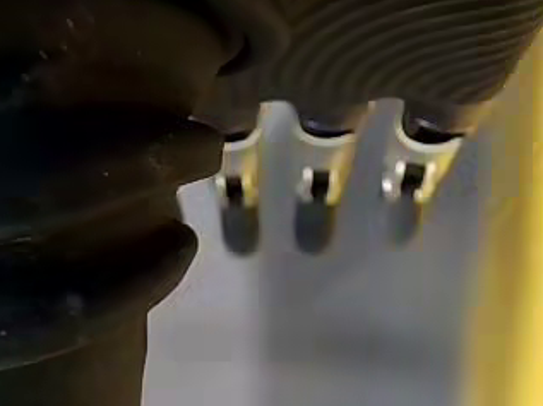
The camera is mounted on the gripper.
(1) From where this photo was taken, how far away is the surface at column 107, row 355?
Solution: The camera sees the surface at column 107, row 355 at a depth of 6.0 cm.
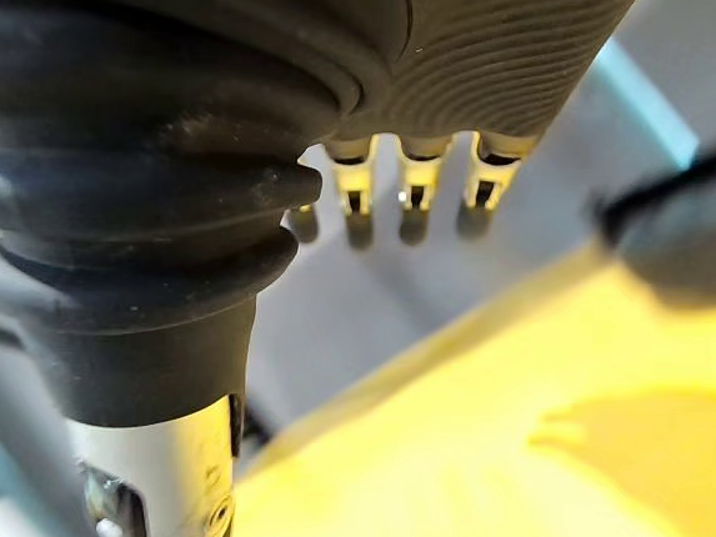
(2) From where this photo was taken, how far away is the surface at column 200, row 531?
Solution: The camera sees the surface at column 200, row 531 at a depth of 7.3 cm.
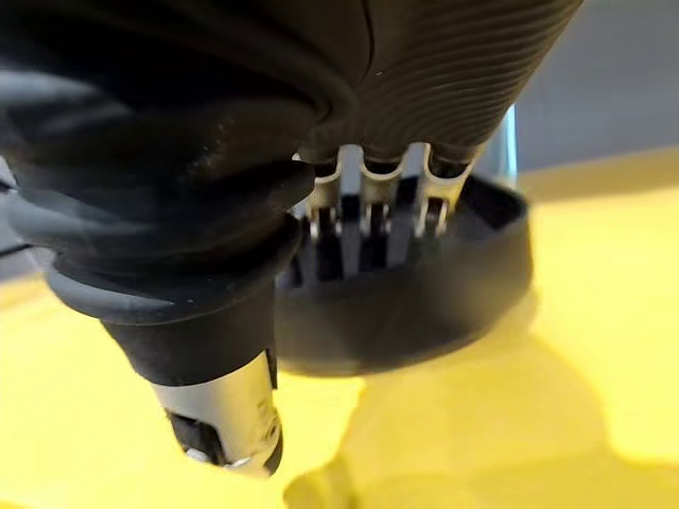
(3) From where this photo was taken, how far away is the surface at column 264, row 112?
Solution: The camera sees the surface at column 264, row 112 at a depth of 4.8 cm.
